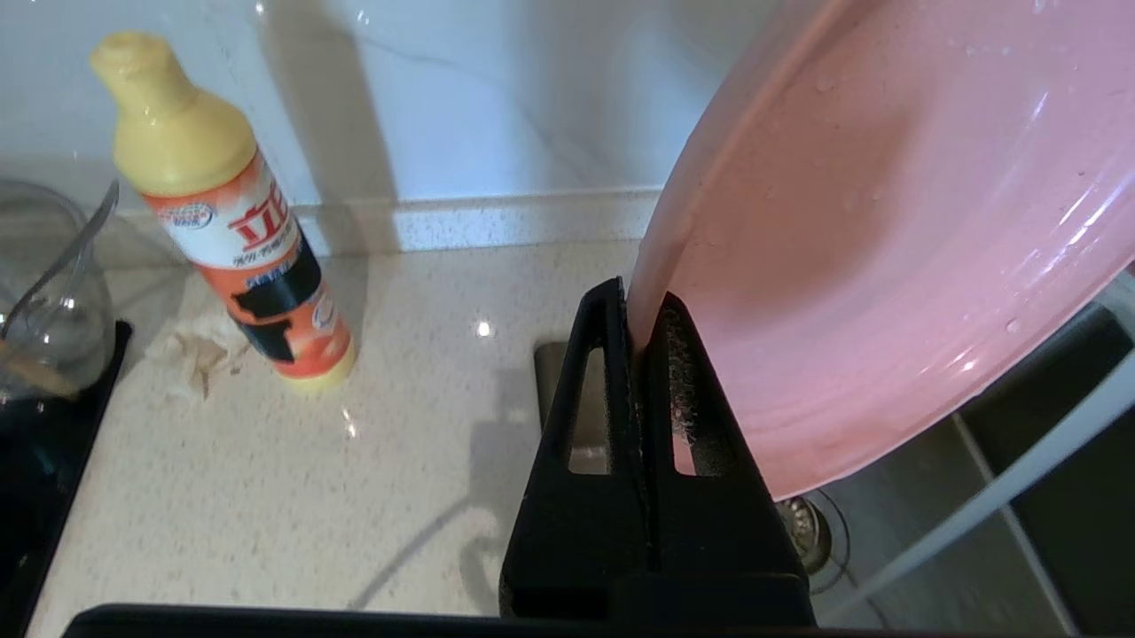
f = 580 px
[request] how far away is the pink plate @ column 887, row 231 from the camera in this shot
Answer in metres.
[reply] I'd say 0.176 metres.
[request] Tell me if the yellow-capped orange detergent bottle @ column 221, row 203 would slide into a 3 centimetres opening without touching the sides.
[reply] no
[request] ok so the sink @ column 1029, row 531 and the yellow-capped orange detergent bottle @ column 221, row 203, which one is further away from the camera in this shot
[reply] It would be the sink.
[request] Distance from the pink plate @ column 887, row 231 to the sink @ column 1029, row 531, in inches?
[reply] Close to 22.4 inches.
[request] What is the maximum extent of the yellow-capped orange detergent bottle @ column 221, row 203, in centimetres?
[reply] About 22.3 centimetres, I think.
